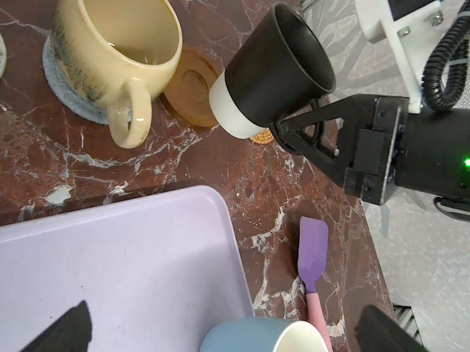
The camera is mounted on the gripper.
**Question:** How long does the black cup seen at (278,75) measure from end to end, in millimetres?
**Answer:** That's around 126 mm.

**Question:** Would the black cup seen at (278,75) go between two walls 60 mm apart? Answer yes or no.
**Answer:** No

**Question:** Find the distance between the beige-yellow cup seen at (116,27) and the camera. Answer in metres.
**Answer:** That's 0.268 m.

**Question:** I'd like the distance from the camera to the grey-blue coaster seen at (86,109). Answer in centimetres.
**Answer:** 26.4 cm.

